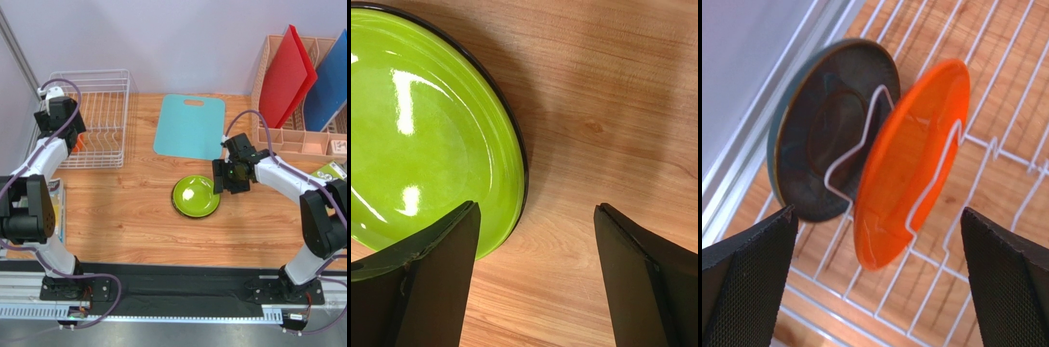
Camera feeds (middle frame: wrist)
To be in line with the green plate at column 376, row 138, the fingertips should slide 9 centimeters to the left.
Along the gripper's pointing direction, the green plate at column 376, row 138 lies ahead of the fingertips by 5 centimeters.
